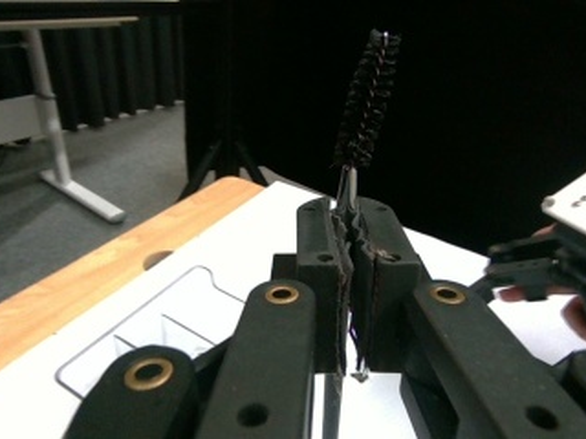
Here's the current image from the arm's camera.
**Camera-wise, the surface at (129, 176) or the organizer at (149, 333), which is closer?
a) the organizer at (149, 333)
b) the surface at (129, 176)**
a

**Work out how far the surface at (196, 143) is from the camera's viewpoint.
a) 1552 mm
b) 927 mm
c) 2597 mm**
a

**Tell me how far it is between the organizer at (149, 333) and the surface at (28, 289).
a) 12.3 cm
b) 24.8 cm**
b

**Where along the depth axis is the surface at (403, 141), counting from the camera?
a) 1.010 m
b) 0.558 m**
a

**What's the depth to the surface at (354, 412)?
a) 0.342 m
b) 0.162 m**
a

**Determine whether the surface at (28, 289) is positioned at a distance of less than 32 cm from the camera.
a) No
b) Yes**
a

